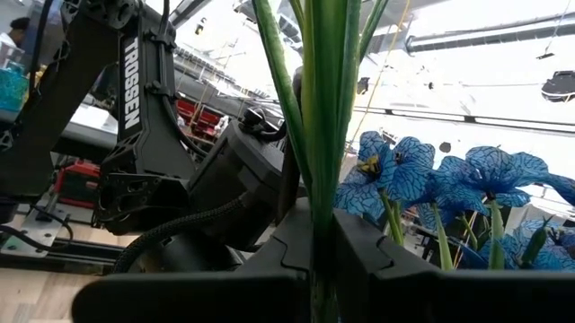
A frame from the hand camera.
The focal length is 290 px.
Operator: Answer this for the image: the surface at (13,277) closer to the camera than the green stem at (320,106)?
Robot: no
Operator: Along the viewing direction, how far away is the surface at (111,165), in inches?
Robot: approximately 9.2 inches
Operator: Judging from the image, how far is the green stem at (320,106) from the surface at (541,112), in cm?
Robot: approximately 393.1 centimetres
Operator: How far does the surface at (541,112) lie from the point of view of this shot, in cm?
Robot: approximately 299.3 centimetres
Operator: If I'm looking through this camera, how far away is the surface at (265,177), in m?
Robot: approximately 0.175 metres
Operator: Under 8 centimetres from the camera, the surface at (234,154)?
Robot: no
